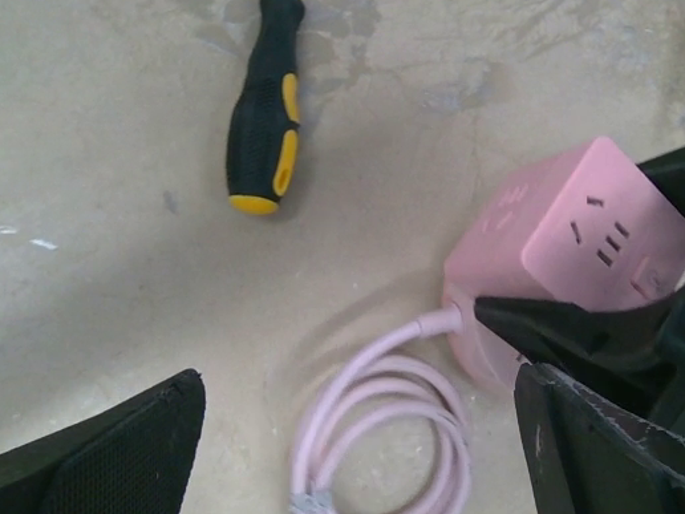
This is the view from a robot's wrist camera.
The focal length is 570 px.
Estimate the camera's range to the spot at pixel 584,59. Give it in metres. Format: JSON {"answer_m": 0.305}
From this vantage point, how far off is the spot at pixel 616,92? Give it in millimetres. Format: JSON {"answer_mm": 307}
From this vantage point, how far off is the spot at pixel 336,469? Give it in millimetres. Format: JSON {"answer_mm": 267}
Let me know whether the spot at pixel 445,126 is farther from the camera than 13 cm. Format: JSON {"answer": true}
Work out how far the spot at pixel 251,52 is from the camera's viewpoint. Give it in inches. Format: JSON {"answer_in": 10.0}
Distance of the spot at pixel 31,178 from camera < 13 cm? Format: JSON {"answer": false}
